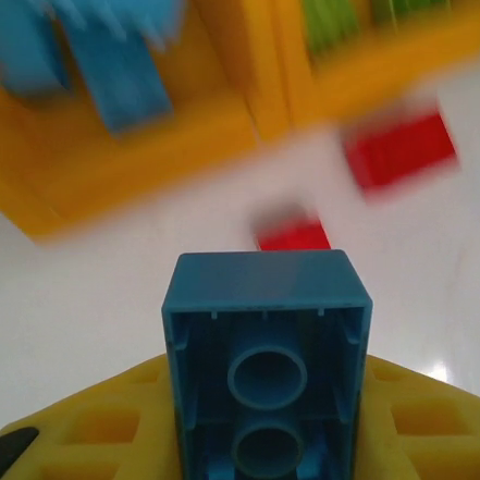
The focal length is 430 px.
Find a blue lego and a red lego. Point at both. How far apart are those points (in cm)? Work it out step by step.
Blue lego: pixel (267, 329), depth ≈ 6.8 cm
Red lego: pixel (383, 155), depth ≈ 21.0 cm
Offset in the image plane ≈ 7.6 cm
Depth offset = 21.0 - 6.8 = 14.2 cm
Total distance = sqrt(offset in the image plane^2 + depth offset^2) = sqrt(7.6^2 + 14.2^2) = 16.1 cm
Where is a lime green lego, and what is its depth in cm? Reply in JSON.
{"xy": [328, 7], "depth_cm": 21.0}
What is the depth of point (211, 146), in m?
0.183
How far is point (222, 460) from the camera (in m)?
0.076
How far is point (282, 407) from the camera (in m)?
0.072
